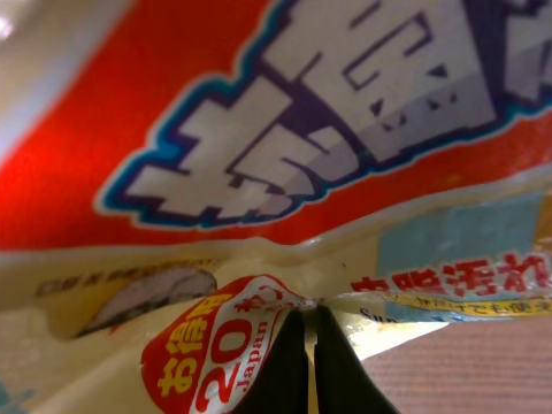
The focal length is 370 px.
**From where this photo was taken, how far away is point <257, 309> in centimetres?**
Roughly 9.6 cm

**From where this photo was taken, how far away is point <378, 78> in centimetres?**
Roughly 6.5 cm

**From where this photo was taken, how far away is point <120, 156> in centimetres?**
Roughly 6.5 cm

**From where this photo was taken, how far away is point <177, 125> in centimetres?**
Roughly 6.4 cm

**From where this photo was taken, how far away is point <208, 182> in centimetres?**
Roughly 7.3 cm

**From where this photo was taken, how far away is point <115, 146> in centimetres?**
Roughly 6.4 cm

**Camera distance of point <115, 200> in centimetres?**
Roughly 6.9 cm

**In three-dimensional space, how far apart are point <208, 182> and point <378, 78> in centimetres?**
Roughly 3.7 cm

